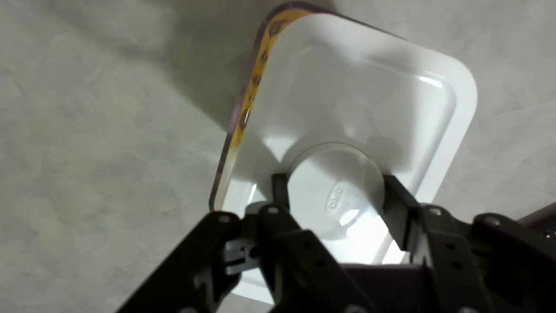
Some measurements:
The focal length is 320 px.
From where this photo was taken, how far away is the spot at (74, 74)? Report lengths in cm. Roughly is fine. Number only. 35
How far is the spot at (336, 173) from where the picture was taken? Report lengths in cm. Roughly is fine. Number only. 17
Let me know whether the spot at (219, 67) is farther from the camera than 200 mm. yes
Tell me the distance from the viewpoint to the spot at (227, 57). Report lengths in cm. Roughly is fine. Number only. 34
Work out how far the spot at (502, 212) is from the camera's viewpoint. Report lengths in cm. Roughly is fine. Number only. 41
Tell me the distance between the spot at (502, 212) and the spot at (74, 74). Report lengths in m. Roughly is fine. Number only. 0.54
